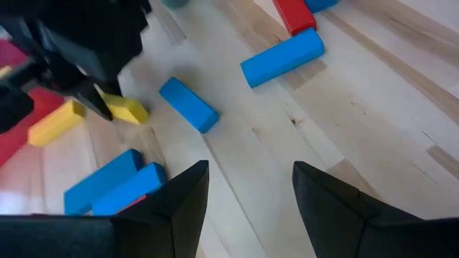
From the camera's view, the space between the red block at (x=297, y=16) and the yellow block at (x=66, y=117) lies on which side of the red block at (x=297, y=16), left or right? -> left
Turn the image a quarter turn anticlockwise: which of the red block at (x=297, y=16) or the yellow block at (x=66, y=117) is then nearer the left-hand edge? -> the red block
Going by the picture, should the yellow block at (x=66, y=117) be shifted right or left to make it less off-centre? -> right
